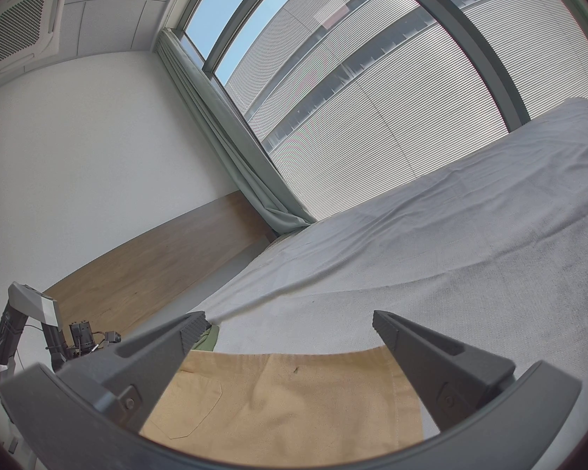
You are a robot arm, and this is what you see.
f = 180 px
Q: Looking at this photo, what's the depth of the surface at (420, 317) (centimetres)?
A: 18.6
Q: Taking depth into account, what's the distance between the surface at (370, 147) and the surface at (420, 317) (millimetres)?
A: 922
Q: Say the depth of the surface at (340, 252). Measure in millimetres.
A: 514
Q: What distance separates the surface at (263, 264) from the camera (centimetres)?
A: 88.4
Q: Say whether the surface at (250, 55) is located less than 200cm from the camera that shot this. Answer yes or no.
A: Yes.
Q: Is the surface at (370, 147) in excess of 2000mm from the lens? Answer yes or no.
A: No.
